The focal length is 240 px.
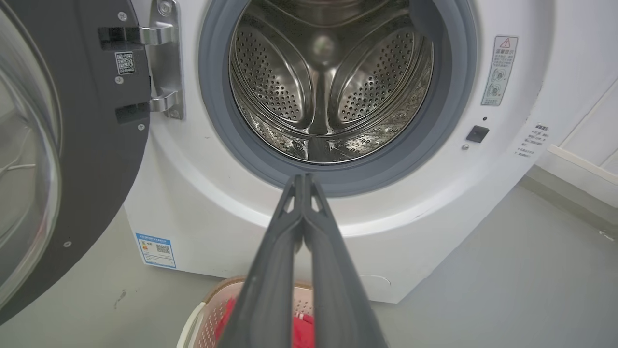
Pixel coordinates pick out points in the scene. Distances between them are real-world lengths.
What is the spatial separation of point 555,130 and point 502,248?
30.22 inches

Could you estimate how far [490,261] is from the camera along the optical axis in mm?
795

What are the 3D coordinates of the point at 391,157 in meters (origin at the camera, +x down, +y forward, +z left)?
(-0.017, 0.385, -0.136)

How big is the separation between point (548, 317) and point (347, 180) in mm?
811

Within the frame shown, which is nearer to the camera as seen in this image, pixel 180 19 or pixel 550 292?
pixel 180 19

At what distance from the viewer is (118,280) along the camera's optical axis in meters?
0.513

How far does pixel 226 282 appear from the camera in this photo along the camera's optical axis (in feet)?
1.375

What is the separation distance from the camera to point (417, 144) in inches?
13.76

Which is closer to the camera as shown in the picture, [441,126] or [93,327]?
[441,126]

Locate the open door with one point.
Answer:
[58, 145]

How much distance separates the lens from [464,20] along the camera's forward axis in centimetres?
24.7

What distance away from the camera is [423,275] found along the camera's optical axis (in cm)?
50.4

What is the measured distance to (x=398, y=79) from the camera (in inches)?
26.60

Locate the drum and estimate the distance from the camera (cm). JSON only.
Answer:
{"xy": [333, 87], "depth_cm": 68.2}

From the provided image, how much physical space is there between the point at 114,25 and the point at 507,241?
123.8cm

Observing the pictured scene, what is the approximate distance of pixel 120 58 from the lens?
0.729 ft

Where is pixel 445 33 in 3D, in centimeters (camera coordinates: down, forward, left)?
(-15.4, 26.7, -15.9)

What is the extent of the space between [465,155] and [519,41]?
0.155 meters

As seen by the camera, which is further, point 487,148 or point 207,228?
point 207,228
